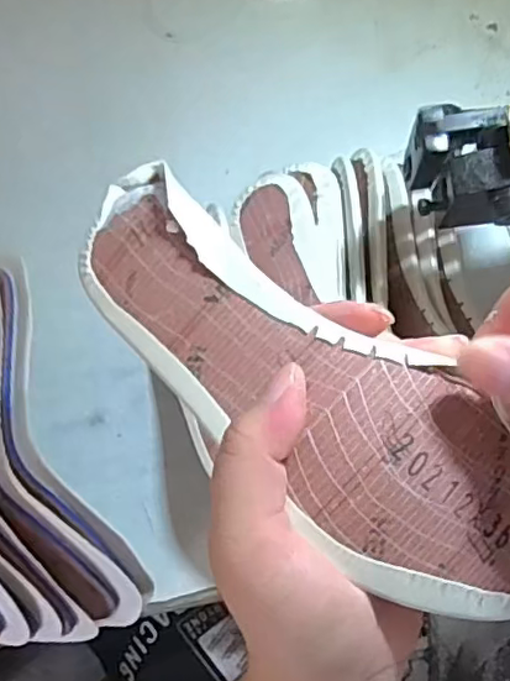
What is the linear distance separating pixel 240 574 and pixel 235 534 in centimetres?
1.2

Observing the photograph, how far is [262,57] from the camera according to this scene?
1.620ft

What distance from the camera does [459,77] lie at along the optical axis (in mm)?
481

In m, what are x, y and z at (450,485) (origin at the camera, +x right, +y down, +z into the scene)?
(0.064, 0.047, 0.209)

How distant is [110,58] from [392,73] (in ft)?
0.61

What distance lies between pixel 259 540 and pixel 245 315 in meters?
0.08

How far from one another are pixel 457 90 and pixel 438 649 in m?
0.37

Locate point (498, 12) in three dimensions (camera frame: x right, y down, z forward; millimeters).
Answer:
(176, -227, 482)

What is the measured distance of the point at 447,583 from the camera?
0.691 feet

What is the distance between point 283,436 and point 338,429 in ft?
0.06

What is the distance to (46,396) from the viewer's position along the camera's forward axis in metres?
0.46

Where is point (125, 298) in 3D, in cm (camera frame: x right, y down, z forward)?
(-4.3, -1.3, 26.9)

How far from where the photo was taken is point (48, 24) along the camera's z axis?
19.68 inches

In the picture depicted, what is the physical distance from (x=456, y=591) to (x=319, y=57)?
1.291ft

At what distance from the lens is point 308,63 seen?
1.616 ft

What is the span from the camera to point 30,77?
0.49 m

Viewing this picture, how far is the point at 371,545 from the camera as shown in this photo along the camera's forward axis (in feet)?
0.68

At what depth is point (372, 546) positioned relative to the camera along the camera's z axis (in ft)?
0.68
